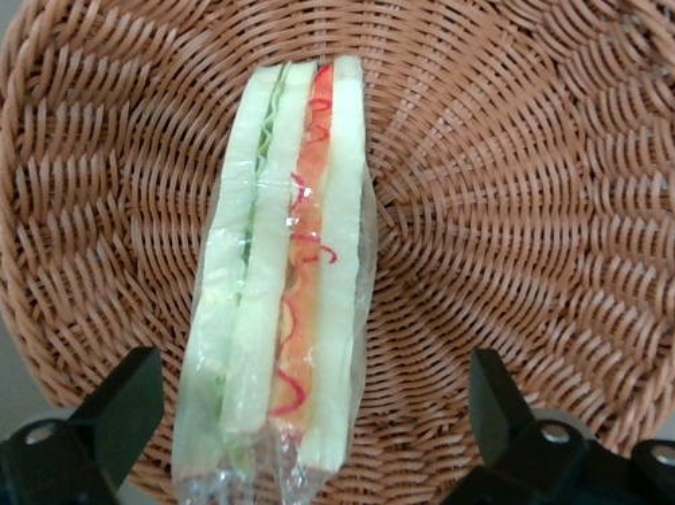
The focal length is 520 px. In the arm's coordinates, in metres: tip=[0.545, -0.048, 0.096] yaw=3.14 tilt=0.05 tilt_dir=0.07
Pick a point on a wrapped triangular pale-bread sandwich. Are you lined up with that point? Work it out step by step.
Wrapped triangular pale-bread sandwich: pixel (287, 290)
Where the gripper would land: (319, 356)
Gap right in the image ~ -0.010 m
Gap up in the image ~ 0.022 m
Image right, in the arm's axes = (cos(yaw), sin(yaw)) = (cos(3.14), sin(3.14)) = (-1.000, 0.002)
Image up, in the arm's axes = (-sin(yaw), cos(yaw)) = (-0.002, -1.000)
Move = gap right * image right + gap up * image up = -0.010 * (-1.000, 0.002) + 0.022 * (-0.002, -1.000) = (0.010, -0.022) m
Target = tip + move = (0.545, -0.048) + (0.010, -0.022) = (0.555, -0.070) m
Length of the move = sqrt(0.010**2 + (-0.022)**2) = 0.024 m
Lined up (within 0.02 m)? 0.024 >= 0.02, so no
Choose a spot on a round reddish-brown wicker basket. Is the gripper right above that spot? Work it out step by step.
Round reddish-brown wicker basket: pixel (570, 102)
Where the gripper would land: (319, 356)
Gap right in the image ~ 0.102 m
Gap up in the image ~ 0.077 m
Image right, in the arm's axes = (cos(yaw), sin(yaw)) = (cos(3.14), sin(3.14)) = (-1.000, 0.002)
Image up, in the arm's axes = (-sin(yaw), cos(yaw)) = (-0.002, -1.000)
Move = gap right * image right + gap up * image up = 0.102 * (-1.000, 0.002) + 0.077 * (-0.002, -1.000) = (-0.102, -0.077) m
Target = tip + move = (0.545, -0.048) + (-0.102, -0.077) = (0.443, -0.125) m
Length of the move = sqrt((-0.102)**2 + (-0.077)**2) = 0.128 m
Lined up (within 0.02 m)? 0.128 >= 0.02, so no
